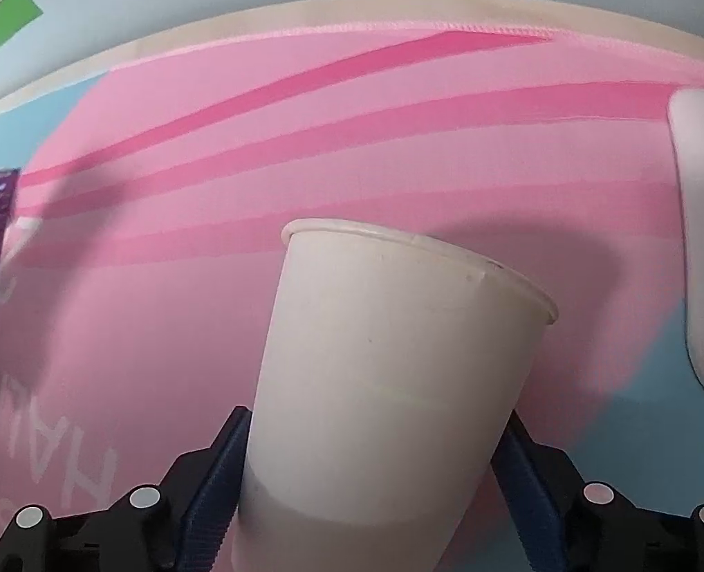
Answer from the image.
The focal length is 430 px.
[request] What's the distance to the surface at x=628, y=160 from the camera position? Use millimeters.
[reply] 143 mm, roughly.
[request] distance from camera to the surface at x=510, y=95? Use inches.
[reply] Roughly 6.7 in.
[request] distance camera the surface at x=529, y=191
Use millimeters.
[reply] Approximately 150 mm.
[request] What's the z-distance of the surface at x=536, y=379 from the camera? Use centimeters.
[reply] The depth is 12.6 cm.
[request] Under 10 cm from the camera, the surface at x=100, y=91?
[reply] no
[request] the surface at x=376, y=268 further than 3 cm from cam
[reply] yes
